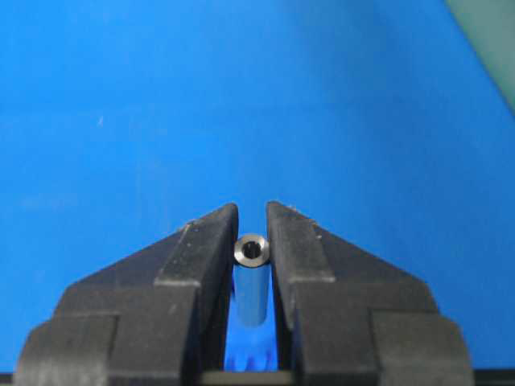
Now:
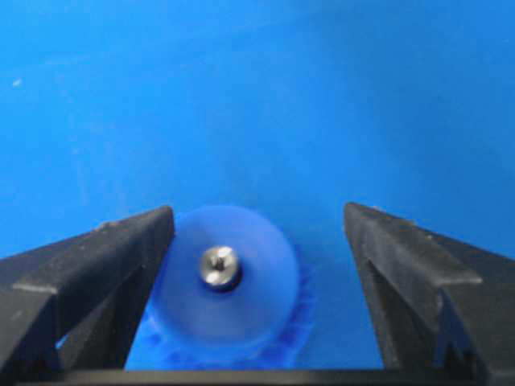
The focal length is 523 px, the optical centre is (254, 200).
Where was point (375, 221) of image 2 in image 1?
on the gripper
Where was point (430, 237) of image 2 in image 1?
on the gripper
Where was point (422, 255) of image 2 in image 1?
on the gripper
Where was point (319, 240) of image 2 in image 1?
hidden
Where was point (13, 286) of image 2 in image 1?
on the gripper
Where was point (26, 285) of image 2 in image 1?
on the gripper
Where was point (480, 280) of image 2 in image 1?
on the gripper
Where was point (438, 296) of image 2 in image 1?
on the gripper
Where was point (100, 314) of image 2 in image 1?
on the gripper
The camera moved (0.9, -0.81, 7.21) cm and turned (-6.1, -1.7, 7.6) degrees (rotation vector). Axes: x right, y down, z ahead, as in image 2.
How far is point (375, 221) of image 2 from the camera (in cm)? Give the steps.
In image 1: it moves with the camera, so can't triangulate
Depth: about 13.0 cm
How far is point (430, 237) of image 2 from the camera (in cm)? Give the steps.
In image 1: it moves with the camera, so can't triangulate
Depth: about 11.6 cm
